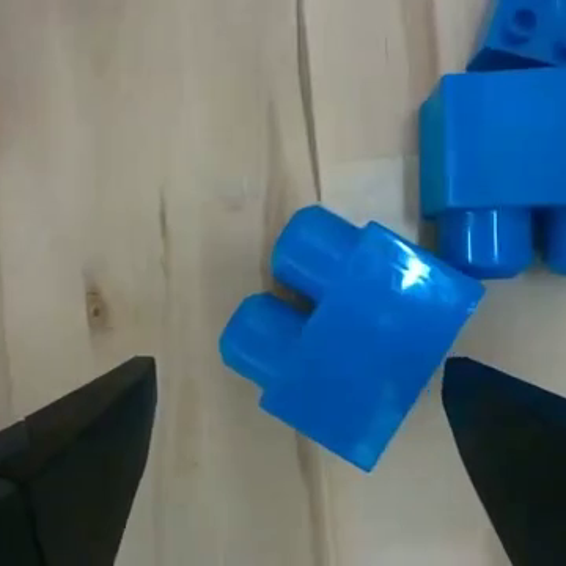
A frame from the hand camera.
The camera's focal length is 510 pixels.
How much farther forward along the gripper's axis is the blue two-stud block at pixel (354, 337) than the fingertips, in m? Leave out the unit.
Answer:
0.035
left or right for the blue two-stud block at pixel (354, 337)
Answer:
right
